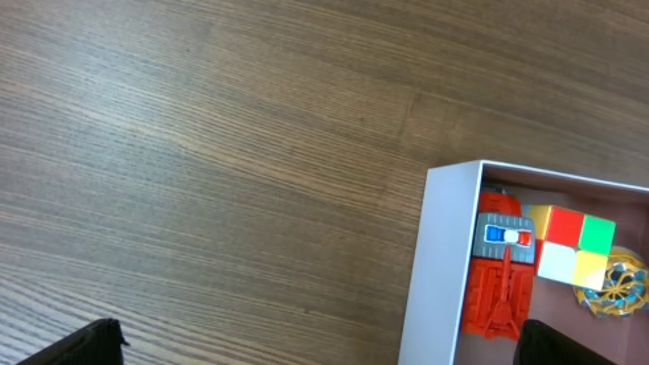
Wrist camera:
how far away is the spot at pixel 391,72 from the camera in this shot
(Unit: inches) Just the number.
13.2
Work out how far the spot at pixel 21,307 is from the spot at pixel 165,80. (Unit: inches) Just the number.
7.7
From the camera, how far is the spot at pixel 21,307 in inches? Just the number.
12.0
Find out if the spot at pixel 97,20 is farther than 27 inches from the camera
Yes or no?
no
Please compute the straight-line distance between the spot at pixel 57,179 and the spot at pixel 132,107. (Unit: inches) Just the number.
3.0
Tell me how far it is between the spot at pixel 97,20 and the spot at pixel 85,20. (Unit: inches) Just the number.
0.3
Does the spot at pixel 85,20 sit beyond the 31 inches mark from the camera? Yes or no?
no
